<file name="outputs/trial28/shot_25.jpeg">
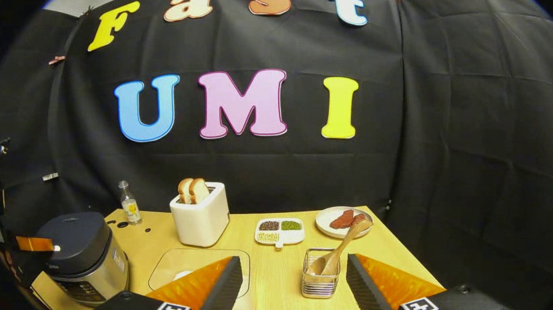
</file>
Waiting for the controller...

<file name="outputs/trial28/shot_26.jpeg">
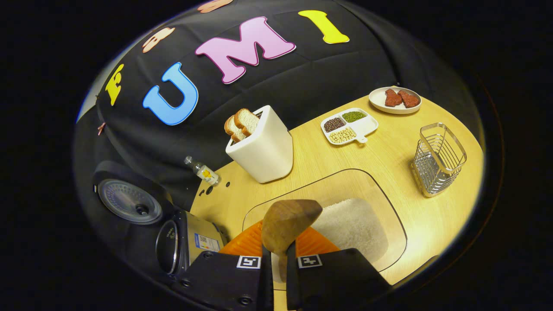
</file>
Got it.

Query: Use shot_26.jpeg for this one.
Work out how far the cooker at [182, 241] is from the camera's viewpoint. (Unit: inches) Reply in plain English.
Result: It's about 6.5 inches away.
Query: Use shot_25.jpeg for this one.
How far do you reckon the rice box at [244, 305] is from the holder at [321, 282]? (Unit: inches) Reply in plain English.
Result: approx 6.2 inches
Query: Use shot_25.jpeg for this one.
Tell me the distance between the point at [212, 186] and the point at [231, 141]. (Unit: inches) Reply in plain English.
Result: ~9.5 inches
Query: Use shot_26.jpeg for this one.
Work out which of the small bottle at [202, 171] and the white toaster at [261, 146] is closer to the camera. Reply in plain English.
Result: The white toaster, by the look of it.
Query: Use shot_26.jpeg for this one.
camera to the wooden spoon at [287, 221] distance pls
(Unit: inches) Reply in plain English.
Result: About 3.2 inches.
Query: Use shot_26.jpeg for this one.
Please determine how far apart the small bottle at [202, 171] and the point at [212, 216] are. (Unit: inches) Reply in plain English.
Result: ~8.3 inches
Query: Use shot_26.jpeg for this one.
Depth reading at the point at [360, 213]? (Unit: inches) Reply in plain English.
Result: Somewhere near 7.2 inches.
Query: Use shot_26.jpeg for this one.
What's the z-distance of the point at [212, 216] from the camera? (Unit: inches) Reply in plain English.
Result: About 17.2 inches from the camera.
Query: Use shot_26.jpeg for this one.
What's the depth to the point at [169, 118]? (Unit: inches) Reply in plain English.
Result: 19.7 inches.
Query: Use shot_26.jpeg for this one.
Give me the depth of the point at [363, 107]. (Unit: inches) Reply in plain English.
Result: The camera is 15.6 inches from the point at [363, 107].
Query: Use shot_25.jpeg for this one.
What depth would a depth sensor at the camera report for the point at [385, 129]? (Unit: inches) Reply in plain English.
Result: It's about 38.0 inches away.
